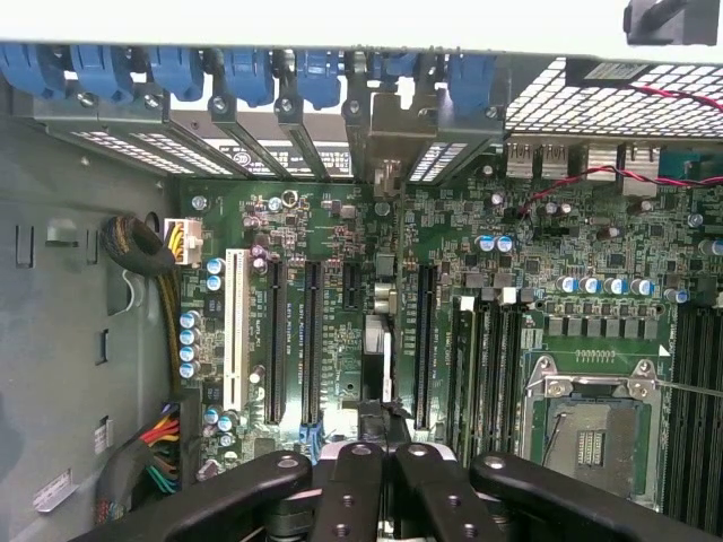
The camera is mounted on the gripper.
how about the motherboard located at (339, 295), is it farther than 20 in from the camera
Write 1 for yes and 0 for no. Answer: 0
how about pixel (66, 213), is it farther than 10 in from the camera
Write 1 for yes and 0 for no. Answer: 0
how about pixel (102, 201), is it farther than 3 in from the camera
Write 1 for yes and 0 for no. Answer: 1
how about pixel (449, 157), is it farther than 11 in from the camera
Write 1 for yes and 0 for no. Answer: 0
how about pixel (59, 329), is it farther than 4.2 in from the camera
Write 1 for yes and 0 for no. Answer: 1
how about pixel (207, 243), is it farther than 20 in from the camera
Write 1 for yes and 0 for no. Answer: 0
